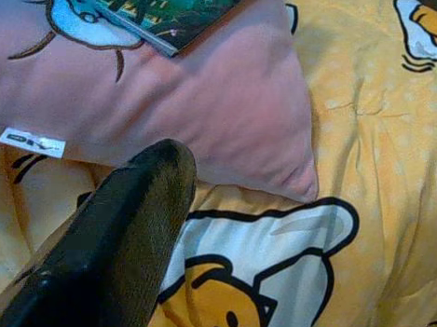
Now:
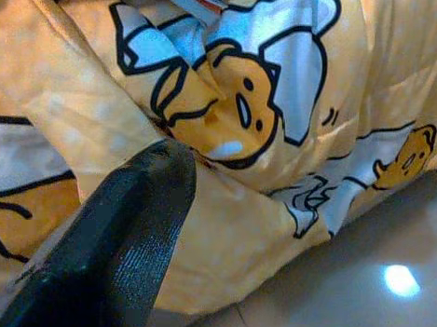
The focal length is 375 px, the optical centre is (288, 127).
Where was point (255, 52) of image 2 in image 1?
[249, 282]
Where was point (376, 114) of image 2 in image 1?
[381, 323]
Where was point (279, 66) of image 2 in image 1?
[275, 301]
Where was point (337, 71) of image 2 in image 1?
[345, 296]
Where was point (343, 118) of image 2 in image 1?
out of view
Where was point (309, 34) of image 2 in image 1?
[319, 256]
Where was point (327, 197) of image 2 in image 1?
out of view
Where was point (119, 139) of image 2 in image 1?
out of view
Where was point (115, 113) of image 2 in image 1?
out of view
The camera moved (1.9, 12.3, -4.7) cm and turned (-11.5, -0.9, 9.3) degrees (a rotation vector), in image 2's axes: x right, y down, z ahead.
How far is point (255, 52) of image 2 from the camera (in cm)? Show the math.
Match in image 1: (249, 282)
Lens distortion: small
Without the rotation = (249, 282) rotated by (11.5, 0.9, -9.3) degrees = (275, 203)
Disparity in y = 203 − 52 = 151 px
Pixels from centre = 203 − 127 = 76 px
Depth = (focal length × move down − pixels from centre × move ahead) ÷ disparity = (375 × 12.3 − 76 × (-4.7)) ÷ 151 = (4612.5 − (-357.2)) ÷ 151 = 4969.7 ÷ 151 = 32.9 cm
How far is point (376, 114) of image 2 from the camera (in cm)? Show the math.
Match in image 1: (381, 323)
Lens distortion: small
Without the rotation = (381, 323) rotated by (11.5, 0.9, -9.3) degrees = (403, 220)
Disparity in y = 220 − 114 = 106 px
Pixels from centre = 220 − 127 = 93 px
Depth = (focal length × move down − pixels from centre × move ahead) ÷ disparity = (375 × 12.3 − 93 × (-4.7)) ÷ 106 = (4612.5 − (-437.1)) ÷ 106 = 5049.6 ÷ 106 = 47.6 cm
